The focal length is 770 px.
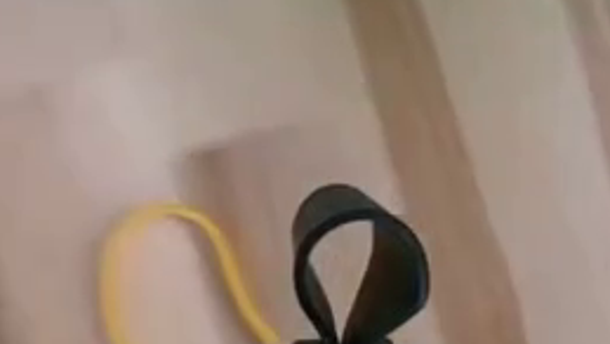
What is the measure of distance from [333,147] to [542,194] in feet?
0.147

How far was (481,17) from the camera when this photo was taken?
0.163 m

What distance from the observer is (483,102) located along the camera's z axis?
0.162 metres

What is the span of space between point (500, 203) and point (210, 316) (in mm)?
65

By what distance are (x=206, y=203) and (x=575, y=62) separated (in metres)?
0.082

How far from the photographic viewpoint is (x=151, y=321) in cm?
15.6

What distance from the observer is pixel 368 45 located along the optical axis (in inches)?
6.34

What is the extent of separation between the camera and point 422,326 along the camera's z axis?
0.524ft

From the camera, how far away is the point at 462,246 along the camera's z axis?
0.161 m

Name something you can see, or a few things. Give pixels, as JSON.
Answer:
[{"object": "yellow band", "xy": [168, 300]}, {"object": "black rubber band", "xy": [359, 267]}]

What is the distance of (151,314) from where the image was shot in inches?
6.15

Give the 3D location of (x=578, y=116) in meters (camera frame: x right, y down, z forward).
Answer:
(0.057, -0.011, 0.163)

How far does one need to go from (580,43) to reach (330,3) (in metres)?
0.052

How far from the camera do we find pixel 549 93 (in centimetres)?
16.3

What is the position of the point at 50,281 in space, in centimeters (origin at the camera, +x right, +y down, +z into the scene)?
(-5.3, 2.3, 15.5)
